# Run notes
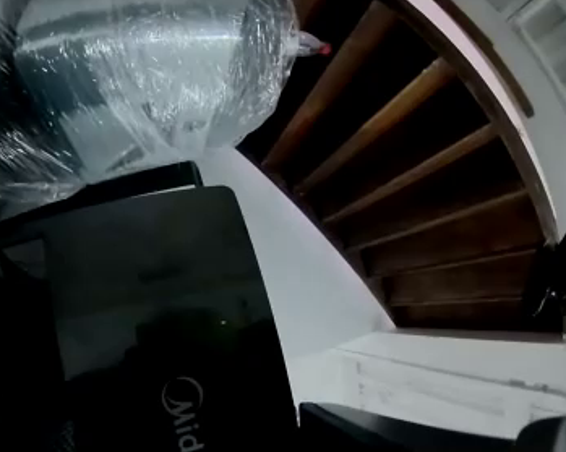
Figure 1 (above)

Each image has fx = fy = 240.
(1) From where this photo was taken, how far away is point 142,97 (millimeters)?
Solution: 327 millimetres
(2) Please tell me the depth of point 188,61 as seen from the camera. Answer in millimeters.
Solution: 315 millimetres
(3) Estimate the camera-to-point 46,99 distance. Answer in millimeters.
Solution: 229 millimetres
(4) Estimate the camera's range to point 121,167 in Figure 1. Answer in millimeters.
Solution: 475 millimetres
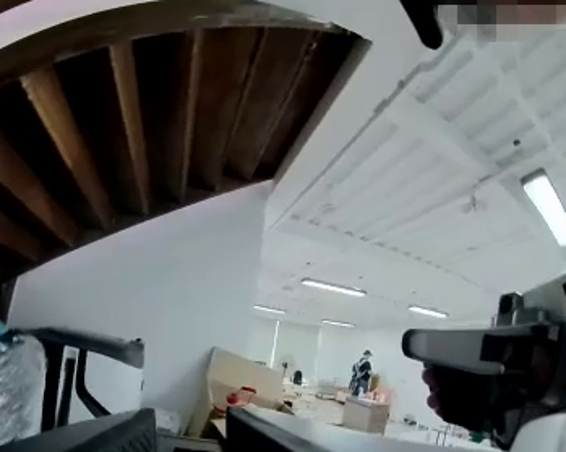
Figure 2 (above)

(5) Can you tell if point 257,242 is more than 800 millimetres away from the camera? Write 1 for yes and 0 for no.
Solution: 1
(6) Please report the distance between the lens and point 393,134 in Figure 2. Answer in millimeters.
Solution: 1716 millimetres
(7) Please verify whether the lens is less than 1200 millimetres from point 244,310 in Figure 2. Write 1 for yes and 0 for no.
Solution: 0
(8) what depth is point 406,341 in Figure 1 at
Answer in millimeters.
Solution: 1628 millimetres
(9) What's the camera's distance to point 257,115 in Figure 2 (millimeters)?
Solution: 1356 millimetres
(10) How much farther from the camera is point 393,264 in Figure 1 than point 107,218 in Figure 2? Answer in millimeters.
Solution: 346 millimetres
